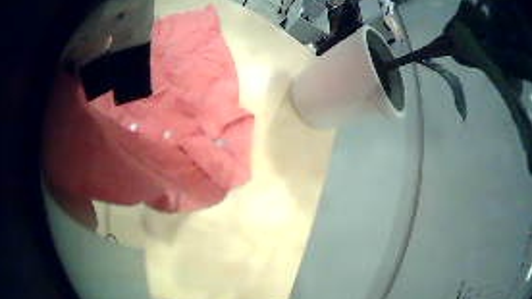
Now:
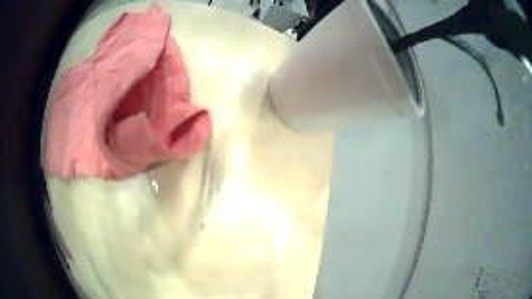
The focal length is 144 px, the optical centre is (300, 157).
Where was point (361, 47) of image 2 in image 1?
[357, 68]
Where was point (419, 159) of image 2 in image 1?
[409, 175]
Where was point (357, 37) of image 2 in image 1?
[355, 62]
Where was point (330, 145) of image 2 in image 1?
[330, 144]
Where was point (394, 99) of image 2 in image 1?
[375, 102]
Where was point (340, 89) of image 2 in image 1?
[341, 93]
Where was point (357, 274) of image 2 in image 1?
[338, 281]
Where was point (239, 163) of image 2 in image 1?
[259, 137]
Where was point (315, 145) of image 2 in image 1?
[318, 140]
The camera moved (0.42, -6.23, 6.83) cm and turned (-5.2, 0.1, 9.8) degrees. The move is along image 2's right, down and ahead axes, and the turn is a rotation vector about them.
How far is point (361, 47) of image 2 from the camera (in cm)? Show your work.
Same point in image 1: (357, 68)
Lens distortion: too large to triangulate
Depth ≈ 10.4 cm
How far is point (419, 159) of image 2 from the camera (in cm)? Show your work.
Same point in image 1: (409, 175)
Lens distortion: too large to triangulate
Depth ≈ 51.4 cm
